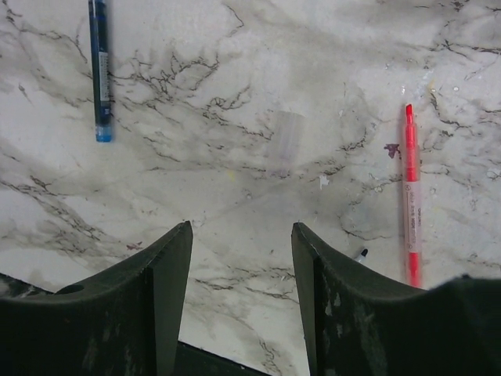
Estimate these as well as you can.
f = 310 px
The dark blue pen @ <102, 64> — how far ahead of the fingertips along the approach axis, in inches? Answer in a sentence. -> Along where the gripper points, the separation between its tips and the dark blue pen @ <102, 64> is 4.1 in.
What forward advance puts the fingertips level with the red-pink pen @ <411, 150>, in inches? Answer in a sentence. -> The axial distance from the jaws to the red-pink pen @ <411, 150> is 2.1 in.
is the dark blue pen @ <102, 64> more right than the gripper fingers
Write 1 for yes and 0 for no. -> 0
Identify whether the red-pink pen @ <411, 150> is left or right of the gripper in the image. Answer in a sentence. -> With the gripper as reference, the red-pink pen @ <411, 150> sits to the right.
